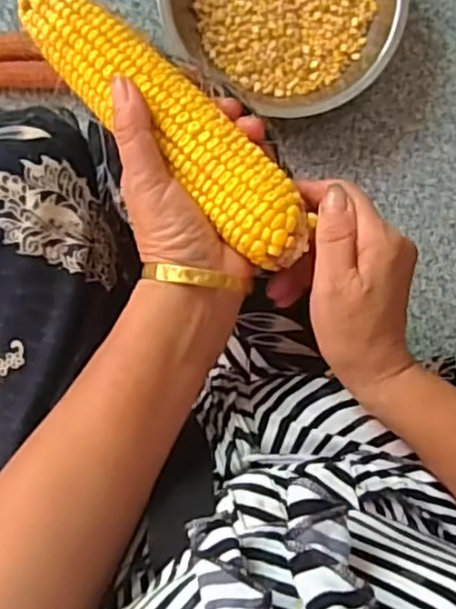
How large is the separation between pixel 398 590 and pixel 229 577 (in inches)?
2.28

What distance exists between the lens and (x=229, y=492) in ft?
1.13

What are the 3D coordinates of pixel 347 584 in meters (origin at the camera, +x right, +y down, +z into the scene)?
(0.037, 0.086, 0.213)

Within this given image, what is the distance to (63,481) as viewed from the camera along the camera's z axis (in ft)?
1.02

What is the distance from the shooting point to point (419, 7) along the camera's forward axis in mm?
851

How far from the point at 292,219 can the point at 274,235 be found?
0.48 inches

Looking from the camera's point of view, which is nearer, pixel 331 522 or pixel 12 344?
pixel 331 522

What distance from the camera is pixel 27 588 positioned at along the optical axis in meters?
0.29

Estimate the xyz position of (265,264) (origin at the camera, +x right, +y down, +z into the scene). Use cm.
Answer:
(2.0, -2.1, 36.4)

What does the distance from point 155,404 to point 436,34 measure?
0.71 m

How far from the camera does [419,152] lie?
0.86 m

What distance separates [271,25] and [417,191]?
0.27 m

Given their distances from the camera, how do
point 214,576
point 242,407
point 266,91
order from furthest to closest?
point 266,91
point 242,407
point 214,576

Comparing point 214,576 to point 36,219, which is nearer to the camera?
point 214,576

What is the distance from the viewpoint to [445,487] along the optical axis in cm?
36.4

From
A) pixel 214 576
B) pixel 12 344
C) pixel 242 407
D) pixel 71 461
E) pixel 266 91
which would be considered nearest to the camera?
pixel 214 576

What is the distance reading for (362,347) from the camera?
34.9 centimetres

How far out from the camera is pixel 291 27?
0.82m

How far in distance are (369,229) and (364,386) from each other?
82mm

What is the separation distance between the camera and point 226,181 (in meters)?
0.35

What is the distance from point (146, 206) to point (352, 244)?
10.6 cm

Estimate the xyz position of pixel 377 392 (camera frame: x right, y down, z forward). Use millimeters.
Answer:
(78, 46, 356)

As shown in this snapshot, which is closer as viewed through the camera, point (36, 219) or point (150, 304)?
point (150, 304)
